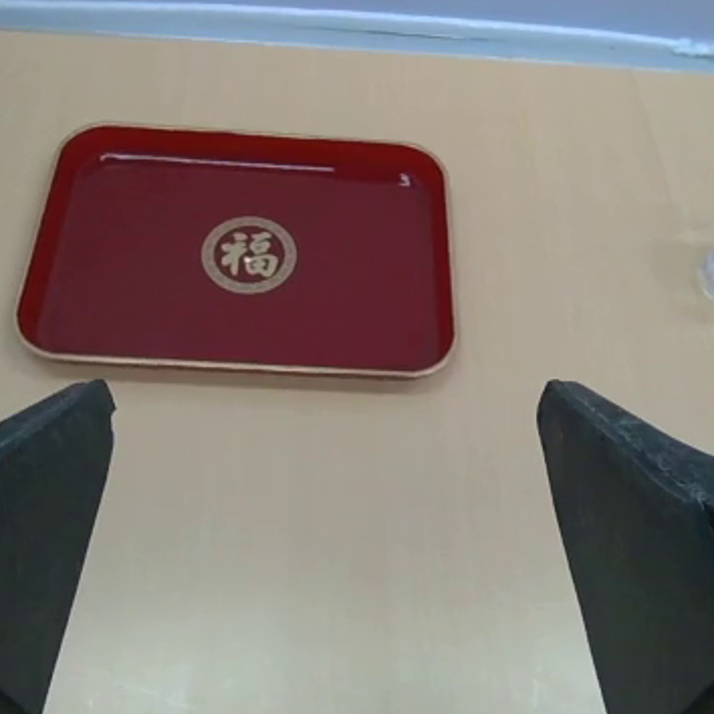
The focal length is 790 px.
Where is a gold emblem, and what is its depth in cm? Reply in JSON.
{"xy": [251, 251], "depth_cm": 47.8}
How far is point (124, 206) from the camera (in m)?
0.489
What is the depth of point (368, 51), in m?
0.591
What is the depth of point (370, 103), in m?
0.558
